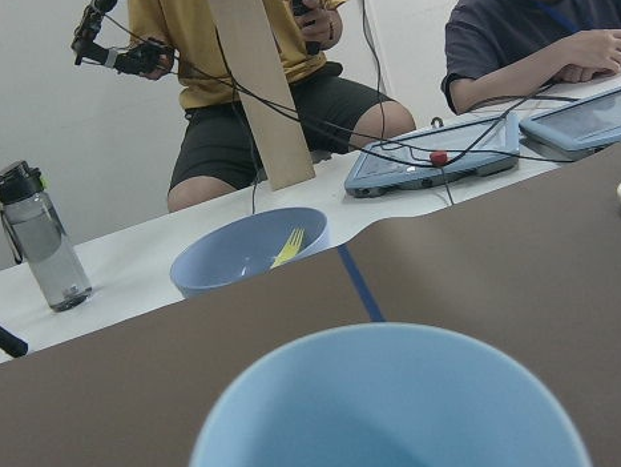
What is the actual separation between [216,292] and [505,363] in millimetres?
466

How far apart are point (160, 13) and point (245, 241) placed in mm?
1033

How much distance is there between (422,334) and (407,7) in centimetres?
241.5

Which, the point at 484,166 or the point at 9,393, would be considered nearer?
the point at 9,393

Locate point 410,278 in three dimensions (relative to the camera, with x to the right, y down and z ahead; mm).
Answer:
(87, 39, 538)

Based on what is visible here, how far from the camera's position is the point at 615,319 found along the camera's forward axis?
40.5cm

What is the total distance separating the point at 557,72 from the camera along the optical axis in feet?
4.13

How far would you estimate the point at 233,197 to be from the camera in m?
1.27

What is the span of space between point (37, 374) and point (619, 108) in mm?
910

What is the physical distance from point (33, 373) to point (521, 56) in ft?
4.02

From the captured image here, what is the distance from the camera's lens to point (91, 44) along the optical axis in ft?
4.30

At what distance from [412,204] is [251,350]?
19.65 inches

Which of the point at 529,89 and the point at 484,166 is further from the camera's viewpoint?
the point at 529,89

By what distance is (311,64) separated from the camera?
1.61m

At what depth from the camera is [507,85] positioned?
1.29 m

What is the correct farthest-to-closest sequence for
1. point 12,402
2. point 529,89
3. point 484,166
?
point 529,89 > point 484,166 > point 12,402

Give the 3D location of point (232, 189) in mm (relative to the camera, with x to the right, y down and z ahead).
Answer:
(-175, -99, 1391)

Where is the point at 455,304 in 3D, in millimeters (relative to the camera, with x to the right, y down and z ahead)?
(113, 55, 481)

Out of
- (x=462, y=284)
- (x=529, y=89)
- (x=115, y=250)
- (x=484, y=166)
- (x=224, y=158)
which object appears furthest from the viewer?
(x=224, y=158)

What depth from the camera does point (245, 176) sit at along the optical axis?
4.736 feet

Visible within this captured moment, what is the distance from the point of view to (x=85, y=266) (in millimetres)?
1155

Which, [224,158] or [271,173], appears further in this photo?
[224,158]

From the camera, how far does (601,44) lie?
1.22 meters
